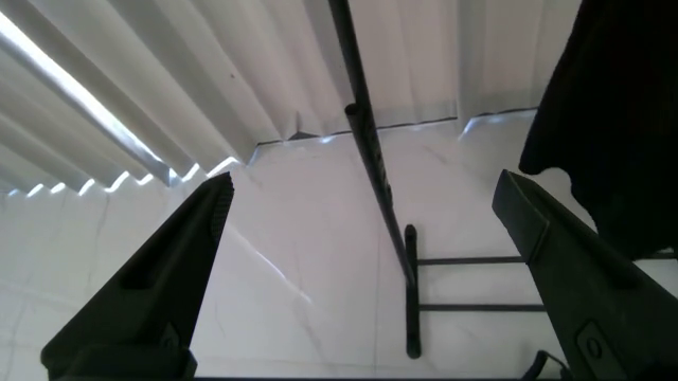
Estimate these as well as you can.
**Question:** How far is point (88, 217) from where the picture was taken? Answer in a sentence.
**Answer:** That's 161 centimeters.

**Question:** Of point (78, 211) and point (289, 35), which sits deeper in the scene? Answer in a sentence.
**Answer:** It would be point (78, 211).

**Question:** Depth reading at point (180, 92)? Answer in a sentence.
**Answer:** That's 122 centimeters.

**Question:** Kindly provide the distance between point (78, 211) and point (180, 25). Tell me briefly.
**Answer:** About 114 centimeters, straight-line.

**Question:** Is point (107, 209) farther from the camera than point (180, 25), or is it the other way around? Answer in a sentence.
**Answer:** My answer is point (107, 209).

**Question:** Estimate the camera's range to point (37, 188). Answer in a sentence.
**Answer:** Point (37, 188) sits about 179 centimeters away.

